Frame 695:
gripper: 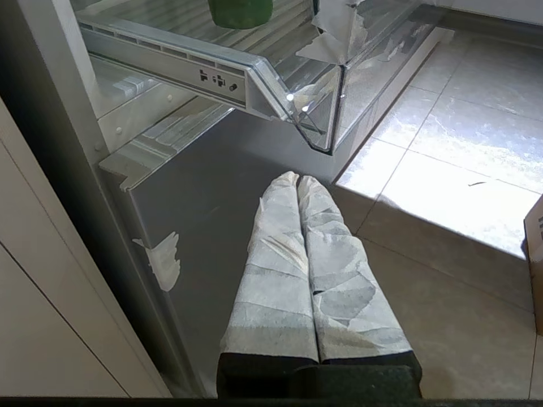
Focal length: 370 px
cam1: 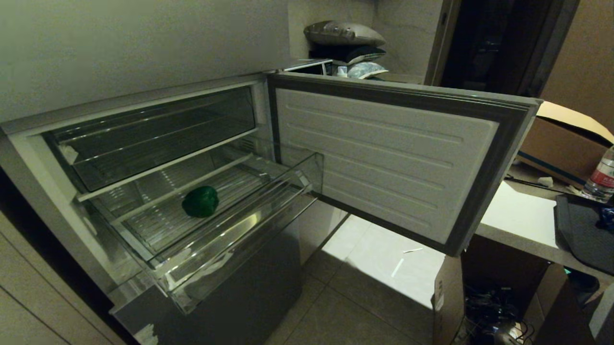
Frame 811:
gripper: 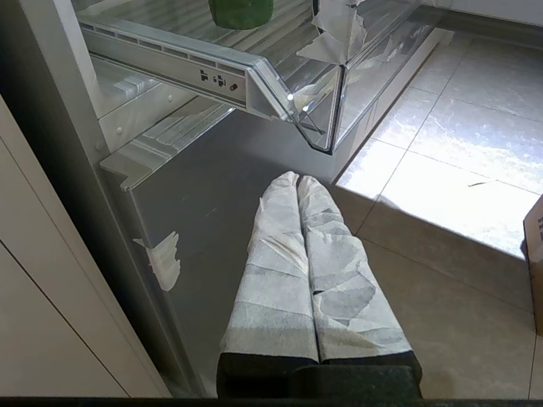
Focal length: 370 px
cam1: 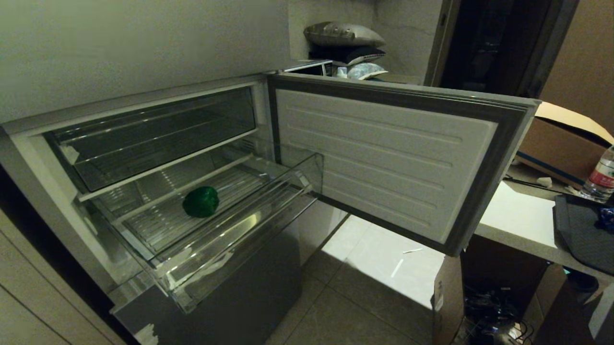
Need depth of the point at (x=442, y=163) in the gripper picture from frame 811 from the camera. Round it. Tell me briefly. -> Looks like 151 cm.
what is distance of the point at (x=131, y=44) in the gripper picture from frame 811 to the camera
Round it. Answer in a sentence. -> It's roughly 39 cm from the lens.
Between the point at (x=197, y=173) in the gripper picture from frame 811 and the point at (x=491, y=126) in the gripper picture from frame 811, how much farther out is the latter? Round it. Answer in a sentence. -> The point at (x=491, y=126) in the gripper picture from frame 811 is farther by 116 cm.
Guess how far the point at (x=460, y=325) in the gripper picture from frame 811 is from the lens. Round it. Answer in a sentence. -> That's 108 cm.
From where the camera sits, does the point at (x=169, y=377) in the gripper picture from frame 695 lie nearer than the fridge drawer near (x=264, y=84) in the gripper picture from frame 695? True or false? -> false
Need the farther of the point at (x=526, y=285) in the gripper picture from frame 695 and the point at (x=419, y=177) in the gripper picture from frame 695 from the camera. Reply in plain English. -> Probably the point at (x=419, y=177) in the gripper picture from frame 695.
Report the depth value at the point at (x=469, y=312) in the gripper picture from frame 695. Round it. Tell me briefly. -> 110 cm or so.
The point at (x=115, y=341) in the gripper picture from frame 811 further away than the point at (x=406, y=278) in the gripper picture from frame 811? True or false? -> false
